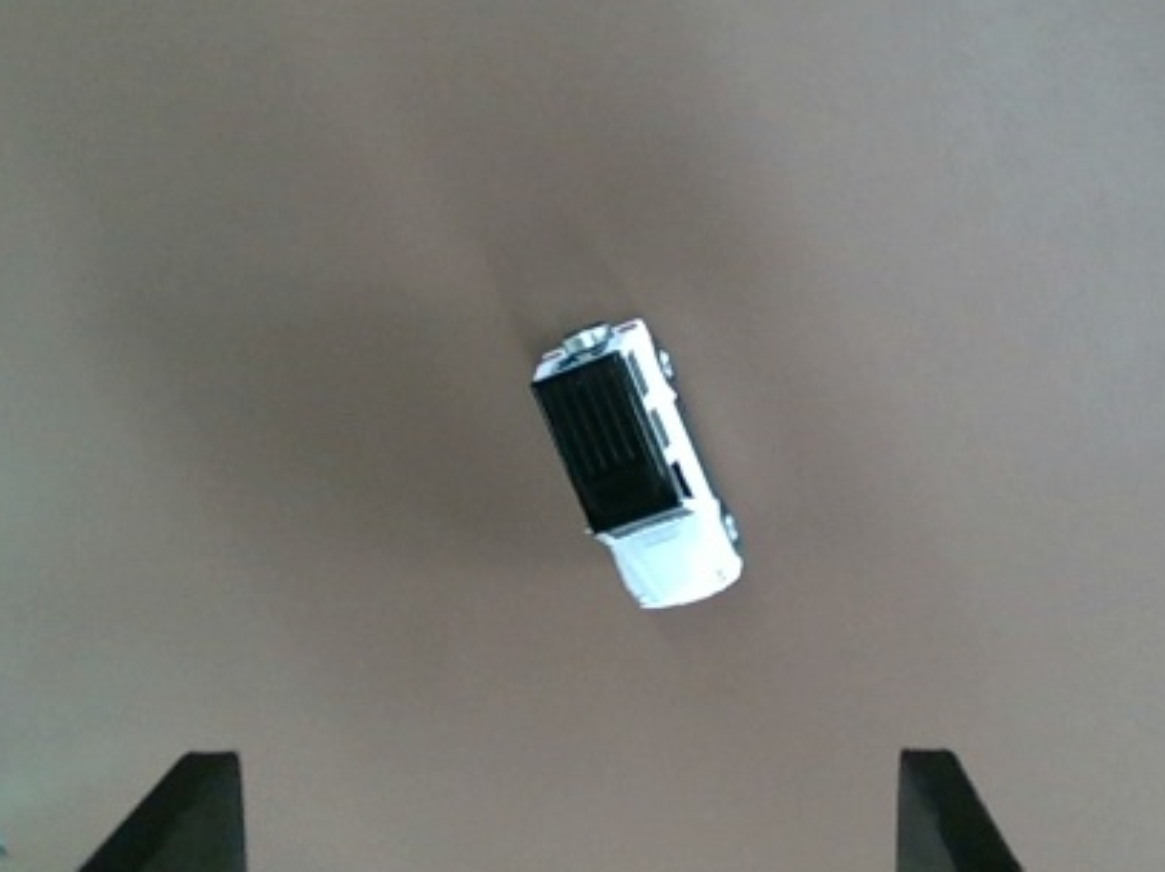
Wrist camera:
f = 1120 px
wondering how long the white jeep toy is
12.2 cm.
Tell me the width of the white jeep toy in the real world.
4.9 cm.
